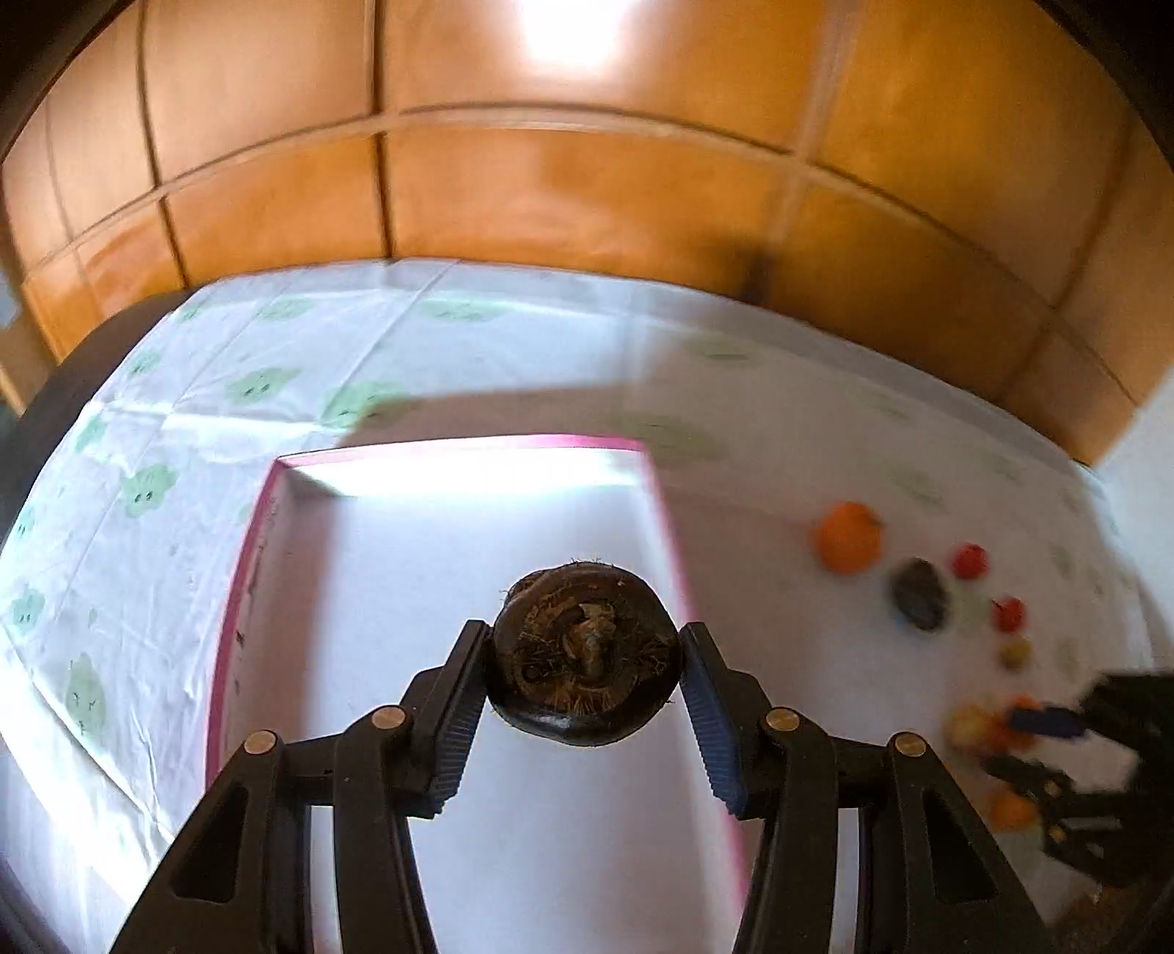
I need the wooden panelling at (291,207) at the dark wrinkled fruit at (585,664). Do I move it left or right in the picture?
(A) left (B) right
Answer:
B
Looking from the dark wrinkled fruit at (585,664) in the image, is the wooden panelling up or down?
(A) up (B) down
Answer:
A
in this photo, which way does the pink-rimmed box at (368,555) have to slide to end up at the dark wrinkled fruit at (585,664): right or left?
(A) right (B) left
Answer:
A
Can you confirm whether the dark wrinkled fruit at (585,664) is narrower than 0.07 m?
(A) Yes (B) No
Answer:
A
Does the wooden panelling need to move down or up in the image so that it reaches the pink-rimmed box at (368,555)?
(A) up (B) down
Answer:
B
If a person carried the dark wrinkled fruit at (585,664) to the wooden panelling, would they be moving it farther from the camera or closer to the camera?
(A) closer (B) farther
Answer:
B
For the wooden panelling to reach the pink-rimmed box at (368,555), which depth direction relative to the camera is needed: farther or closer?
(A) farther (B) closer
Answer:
B
